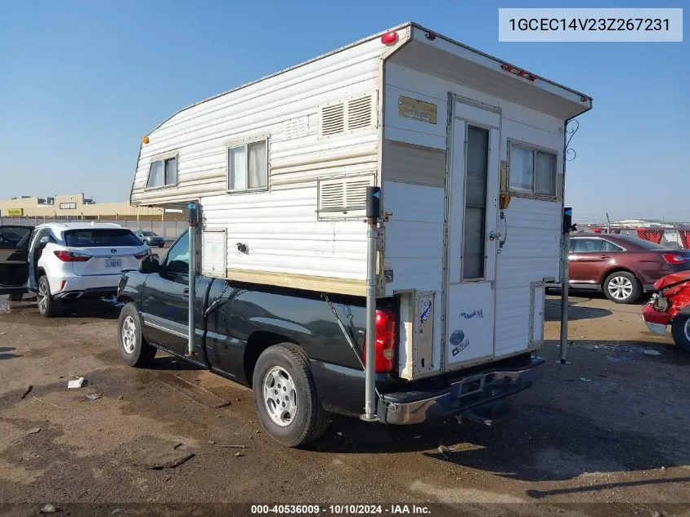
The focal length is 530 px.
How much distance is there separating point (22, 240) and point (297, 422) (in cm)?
1000

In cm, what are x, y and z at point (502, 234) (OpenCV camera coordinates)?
(133, -20, 450)

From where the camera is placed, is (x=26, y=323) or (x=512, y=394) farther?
(x=26, y=323)

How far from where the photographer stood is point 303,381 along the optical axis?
4008 millimetres

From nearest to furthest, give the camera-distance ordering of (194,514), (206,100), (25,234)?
(194,514)
(206,100)
(25,234)

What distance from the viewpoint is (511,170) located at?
4657 mm

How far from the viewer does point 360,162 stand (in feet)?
12.2

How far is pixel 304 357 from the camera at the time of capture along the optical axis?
4094 mm

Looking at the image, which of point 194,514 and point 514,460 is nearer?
point 194,514

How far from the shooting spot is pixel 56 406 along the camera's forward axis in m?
5.24

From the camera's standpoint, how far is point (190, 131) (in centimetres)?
566

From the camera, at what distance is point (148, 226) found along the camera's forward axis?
49266 millimetres

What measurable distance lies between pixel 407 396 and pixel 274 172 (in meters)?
2.15

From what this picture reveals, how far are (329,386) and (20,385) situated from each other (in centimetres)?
408

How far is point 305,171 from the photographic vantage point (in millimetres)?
4214

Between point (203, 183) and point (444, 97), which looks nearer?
point (444, 97)

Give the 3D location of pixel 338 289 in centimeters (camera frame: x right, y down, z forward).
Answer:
(-4, 23, 386)

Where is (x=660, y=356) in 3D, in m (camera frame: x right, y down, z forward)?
(4.44, 1.38, 7.45)

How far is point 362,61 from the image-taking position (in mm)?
3707

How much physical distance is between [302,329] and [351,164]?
130 cm

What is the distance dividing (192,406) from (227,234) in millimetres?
1763

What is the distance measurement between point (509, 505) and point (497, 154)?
106 inches

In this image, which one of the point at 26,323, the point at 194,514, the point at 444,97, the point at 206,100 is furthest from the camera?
the point at 26,323
